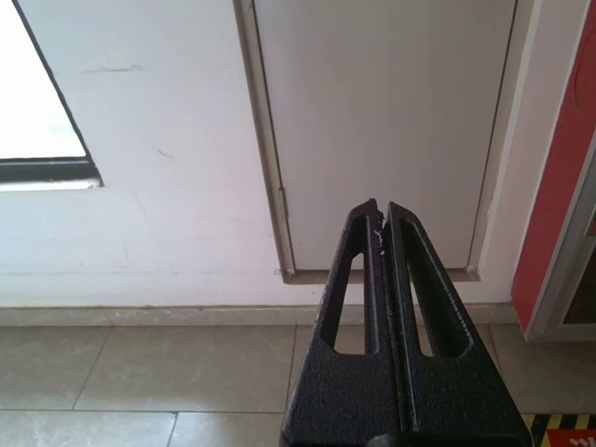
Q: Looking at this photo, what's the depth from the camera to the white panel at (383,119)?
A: 1.026 meters.
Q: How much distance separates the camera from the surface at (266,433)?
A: 1.194 meters.
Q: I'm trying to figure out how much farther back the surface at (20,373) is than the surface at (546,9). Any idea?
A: 0.624 meters.
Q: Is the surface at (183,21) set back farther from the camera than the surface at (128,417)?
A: No.
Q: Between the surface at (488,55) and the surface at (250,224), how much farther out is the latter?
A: 0.316 meters.
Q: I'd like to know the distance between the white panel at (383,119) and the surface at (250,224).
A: 0.444 meters.
